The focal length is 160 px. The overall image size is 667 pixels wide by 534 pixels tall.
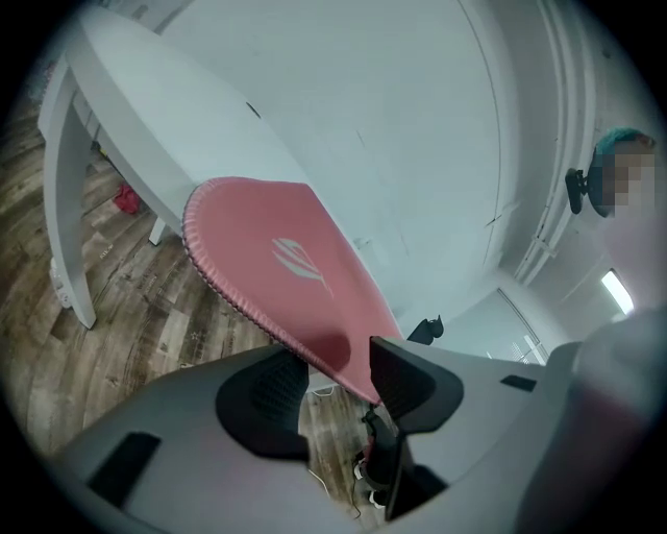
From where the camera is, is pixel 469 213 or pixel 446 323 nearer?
pixel 469 213

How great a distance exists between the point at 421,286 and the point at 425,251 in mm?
524

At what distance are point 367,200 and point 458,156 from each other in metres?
0.667

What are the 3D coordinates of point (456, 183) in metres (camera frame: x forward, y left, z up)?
(0.831, -0.818, 0.539)

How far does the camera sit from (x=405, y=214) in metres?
0.929

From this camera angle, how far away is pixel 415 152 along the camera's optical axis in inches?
26.67

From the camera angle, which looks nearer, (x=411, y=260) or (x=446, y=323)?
(x=411, y=260)

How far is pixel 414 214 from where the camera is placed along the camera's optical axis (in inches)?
37.04

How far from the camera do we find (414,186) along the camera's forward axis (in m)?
0.807

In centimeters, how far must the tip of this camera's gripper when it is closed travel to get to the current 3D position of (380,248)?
102.3

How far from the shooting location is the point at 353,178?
72.6 centimetres

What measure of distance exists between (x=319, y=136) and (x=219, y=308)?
0.954m

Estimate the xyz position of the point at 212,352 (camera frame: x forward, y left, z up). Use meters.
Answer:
(0.536, 0.545, -0.394)

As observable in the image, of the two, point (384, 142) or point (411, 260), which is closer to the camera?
point (384, 142)

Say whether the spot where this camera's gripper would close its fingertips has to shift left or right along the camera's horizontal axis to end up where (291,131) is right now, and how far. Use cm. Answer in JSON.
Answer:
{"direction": "left", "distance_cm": 19.1}

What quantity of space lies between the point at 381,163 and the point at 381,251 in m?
0.588

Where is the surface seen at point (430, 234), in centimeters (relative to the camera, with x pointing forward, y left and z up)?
(108.6, -73.4, 22.3)

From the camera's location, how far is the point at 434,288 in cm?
167.8

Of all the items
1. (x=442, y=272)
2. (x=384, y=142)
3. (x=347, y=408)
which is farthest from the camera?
(x=442, y=272)

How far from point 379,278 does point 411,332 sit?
192.0cm

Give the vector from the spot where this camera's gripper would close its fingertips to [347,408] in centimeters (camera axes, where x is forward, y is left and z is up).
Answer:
(91.6, -9.5, -115.1)

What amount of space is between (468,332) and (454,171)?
214.6cm

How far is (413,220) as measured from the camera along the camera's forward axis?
3.181 feet

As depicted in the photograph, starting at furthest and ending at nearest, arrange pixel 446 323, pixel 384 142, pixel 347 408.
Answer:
pixel 446 323 → pixel 347 408 → pixel 384 142

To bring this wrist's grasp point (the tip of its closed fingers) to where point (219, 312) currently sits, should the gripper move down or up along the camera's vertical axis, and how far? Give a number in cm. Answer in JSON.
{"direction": "down", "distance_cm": 19.9}

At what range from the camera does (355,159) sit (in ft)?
2.172

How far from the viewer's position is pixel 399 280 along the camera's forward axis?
1.380 m
